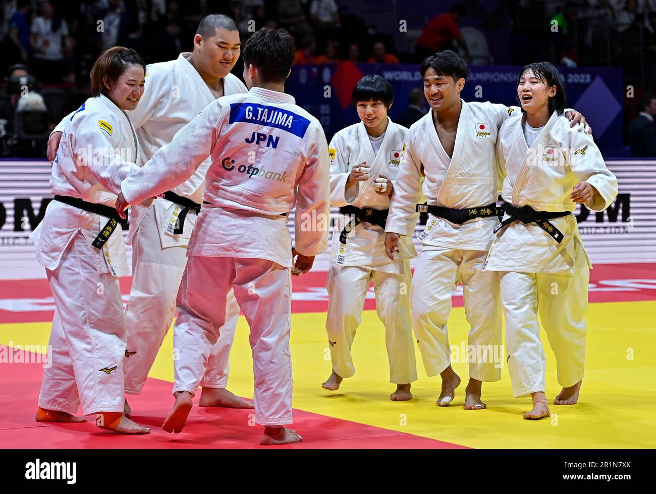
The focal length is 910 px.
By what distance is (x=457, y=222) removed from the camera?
4988 mm

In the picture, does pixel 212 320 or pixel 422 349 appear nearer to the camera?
pixel 212 320

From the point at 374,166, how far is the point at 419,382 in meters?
1.37

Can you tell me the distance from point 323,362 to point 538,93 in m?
2.40

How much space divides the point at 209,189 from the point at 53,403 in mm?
1318

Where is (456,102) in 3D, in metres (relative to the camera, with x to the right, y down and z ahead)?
(0.72, -0.81, 5.09)

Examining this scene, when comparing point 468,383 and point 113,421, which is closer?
point 113,421

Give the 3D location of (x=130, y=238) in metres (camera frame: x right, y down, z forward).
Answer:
(-0.98, -0.04, 4.54)

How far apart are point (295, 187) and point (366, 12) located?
32.9ft

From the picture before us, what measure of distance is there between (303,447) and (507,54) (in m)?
10.7

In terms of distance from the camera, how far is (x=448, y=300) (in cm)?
502

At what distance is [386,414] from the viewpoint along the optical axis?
468 cm

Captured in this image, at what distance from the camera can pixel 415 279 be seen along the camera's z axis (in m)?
5.05

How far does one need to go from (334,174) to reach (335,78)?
596 cm

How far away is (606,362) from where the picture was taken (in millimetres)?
6188

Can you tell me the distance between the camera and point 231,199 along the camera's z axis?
400 centimetres

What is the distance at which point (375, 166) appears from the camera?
5430mm

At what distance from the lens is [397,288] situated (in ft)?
17.4

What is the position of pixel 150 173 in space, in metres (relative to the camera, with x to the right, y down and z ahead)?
(-0.76, -0.32, 3.91)

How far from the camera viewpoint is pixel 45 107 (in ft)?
35.4
